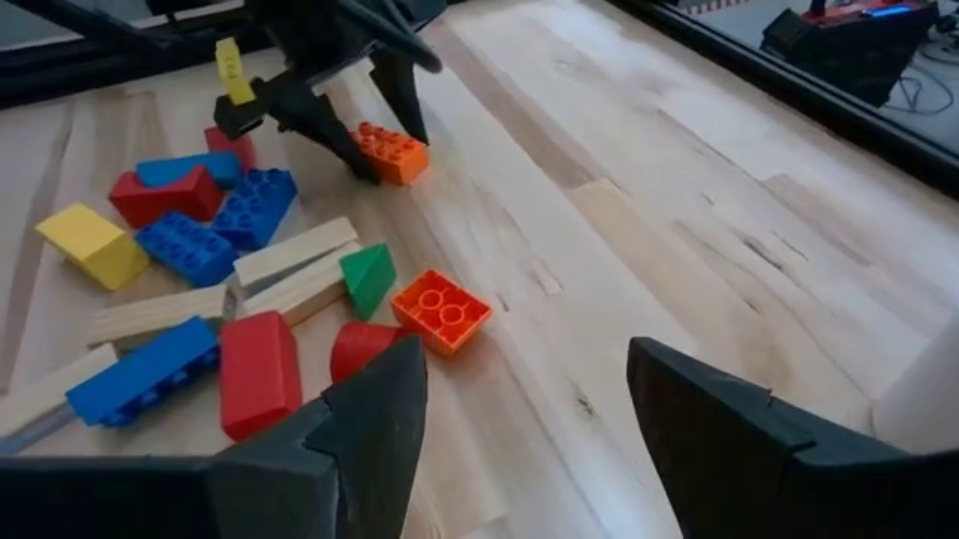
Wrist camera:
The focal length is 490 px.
Suppose you stand behind the camera facing the same way. Which shoulder, right or left, is the yellow block at [101, 247] closer to? Answer: left
If the yellow block at [101, 247] and the long studded blue brick at [250, 214] traded places in a tray, with the long studded blue brick at [250, 214] moving to where the yellow block at [101, 247] is, which way in the image would the long studded blue brick at [250, 214] move, left or right? Answer: left
Rotating the picture 90 degrees counterclockwise, which would sit farther right, the yellow block at [101, 247] or the red block at [261, 391]? Answer: the red block
If the robot collected items in top-down order as shown in the photo, which of the red block at [261, 391] or the yellow block at [101, 247] would be collected earlier? Answer: the yellow block
